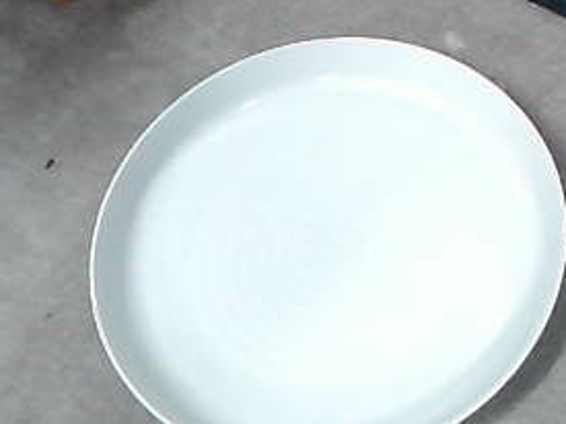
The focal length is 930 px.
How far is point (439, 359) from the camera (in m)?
0.34
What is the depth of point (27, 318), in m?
0.40
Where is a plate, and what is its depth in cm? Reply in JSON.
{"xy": [330, 248], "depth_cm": 37.2}
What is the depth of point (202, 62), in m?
0.43
